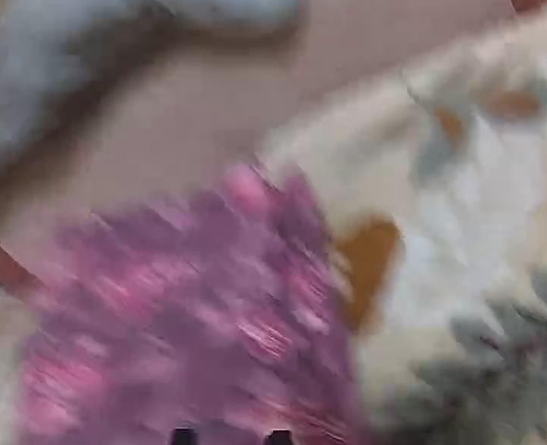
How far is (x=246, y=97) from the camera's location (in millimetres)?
426

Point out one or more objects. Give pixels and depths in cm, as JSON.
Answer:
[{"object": "grey cloth", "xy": [152, 5], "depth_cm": 34.7}, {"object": "garment", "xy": [182, 318], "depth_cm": 23.3}]

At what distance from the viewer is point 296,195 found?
295 mm

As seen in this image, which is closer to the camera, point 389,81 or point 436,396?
point 436,396

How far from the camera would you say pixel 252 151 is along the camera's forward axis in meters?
0.450

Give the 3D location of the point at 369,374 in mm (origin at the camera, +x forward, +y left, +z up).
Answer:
(195, -43, -64)

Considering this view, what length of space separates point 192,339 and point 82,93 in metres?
0.305

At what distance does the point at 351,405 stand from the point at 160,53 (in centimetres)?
34.8

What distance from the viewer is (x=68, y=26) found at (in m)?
0.346

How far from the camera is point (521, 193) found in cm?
21.2

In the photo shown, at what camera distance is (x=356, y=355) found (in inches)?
8.11

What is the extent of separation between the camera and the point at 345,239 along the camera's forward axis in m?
0.264

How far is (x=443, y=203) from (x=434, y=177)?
0.025m

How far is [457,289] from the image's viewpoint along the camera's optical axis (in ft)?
0.647

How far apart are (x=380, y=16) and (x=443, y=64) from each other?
0.072 m

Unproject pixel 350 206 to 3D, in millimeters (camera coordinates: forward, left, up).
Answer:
(283, -46, 10)

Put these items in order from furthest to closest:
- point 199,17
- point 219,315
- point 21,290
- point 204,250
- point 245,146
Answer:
1. point 21,290
2. point 245,146
3. point 199,17
4. point 204,250
5. point 219,315

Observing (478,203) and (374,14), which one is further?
(374,14)
